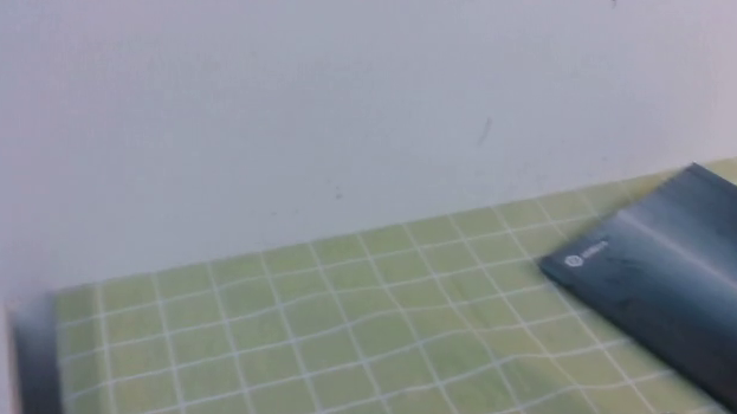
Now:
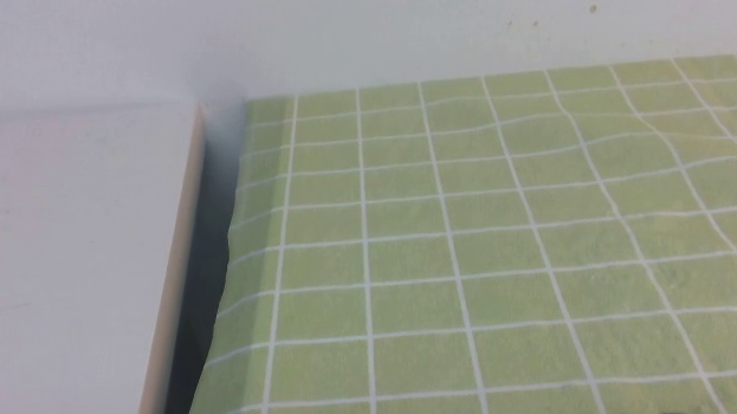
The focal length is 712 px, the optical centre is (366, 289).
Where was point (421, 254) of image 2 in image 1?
out of view
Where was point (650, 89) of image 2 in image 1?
[391, 258]
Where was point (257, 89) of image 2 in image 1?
[60, 284]
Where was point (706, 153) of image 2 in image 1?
[435, 324]
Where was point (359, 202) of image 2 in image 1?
[178, 406]
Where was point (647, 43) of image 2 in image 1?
[386, 216]
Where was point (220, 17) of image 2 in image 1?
[21, 236]
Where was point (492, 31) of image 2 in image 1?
[266, 220]
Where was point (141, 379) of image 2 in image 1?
out of view
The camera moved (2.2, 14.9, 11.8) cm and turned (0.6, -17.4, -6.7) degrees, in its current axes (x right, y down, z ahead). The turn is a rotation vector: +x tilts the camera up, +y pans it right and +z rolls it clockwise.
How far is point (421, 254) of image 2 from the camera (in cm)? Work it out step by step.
Match in image 1: out of view, so can't triangulate
Depth by eye ~ 42.4 cm
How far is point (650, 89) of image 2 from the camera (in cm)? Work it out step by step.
Match in image 1: (391, 258)
Lens distortion: small
With the camera's turn undone = (391, 258) rotated by (-0.6, 17.4, 6.7) degrees = (620, 280)
Shift in y = 280 - 89 = 191 px
Pixels from centre = 280 - 289 = -9 px
Depth = (focal length * move down - pixels from centre * move ahead) / shift = (712 * 14.9 - (-9) * 11.8) / 191 = (10608.8 - (-106.2)) / 191 = 10715 / 191 = 56.1 cm
